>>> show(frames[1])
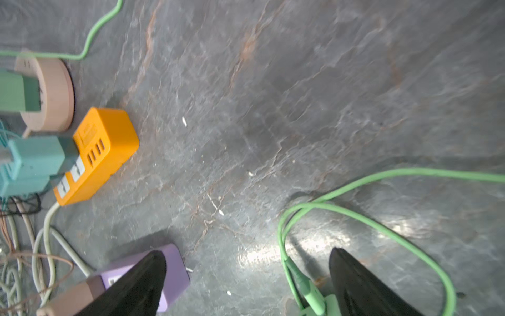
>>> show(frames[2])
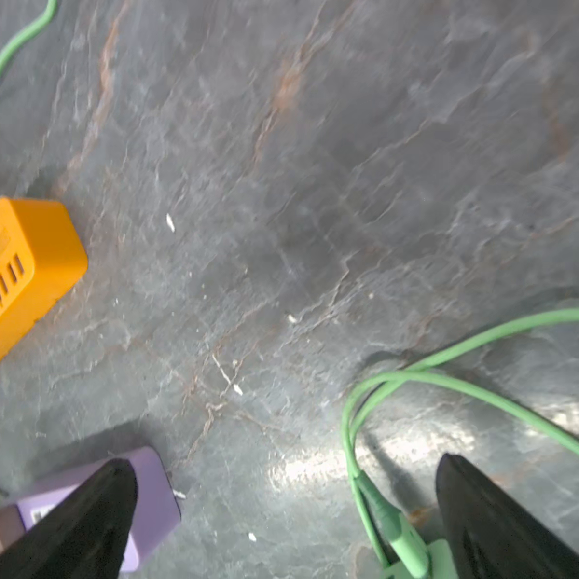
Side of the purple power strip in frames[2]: left.
